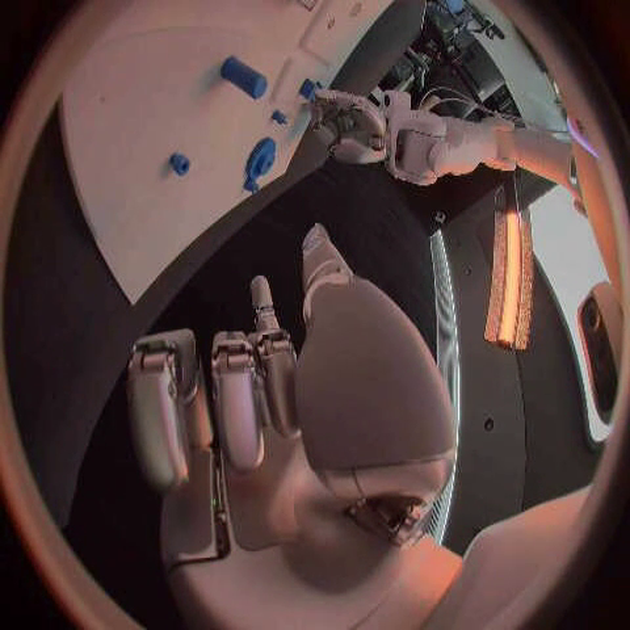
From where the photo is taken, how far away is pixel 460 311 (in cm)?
139.6

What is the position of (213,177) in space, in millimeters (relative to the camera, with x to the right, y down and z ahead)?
(-126, -141, 182)

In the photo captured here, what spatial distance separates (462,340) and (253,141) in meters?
1.849

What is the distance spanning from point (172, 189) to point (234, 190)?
135 mm

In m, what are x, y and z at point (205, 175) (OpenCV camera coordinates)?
(-0.127, -0.135, 0.166)

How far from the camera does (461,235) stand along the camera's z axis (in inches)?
67.72

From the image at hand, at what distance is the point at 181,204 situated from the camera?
0.522 feet

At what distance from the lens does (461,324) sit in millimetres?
1331

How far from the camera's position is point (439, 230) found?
7.072 feet

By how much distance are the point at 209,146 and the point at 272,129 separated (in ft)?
0.413

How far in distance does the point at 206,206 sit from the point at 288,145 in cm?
20.5

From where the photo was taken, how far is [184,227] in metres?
0.192

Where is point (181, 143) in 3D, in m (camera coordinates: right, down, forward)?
(-0.114, -0.121, 0.103)

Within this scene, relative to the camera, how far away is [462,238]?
1688 millimetres

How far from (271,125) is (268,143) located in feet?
0.079

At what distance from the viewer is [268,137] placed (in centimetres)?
22.3

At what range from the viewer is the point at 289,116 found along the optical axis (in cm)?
22.1
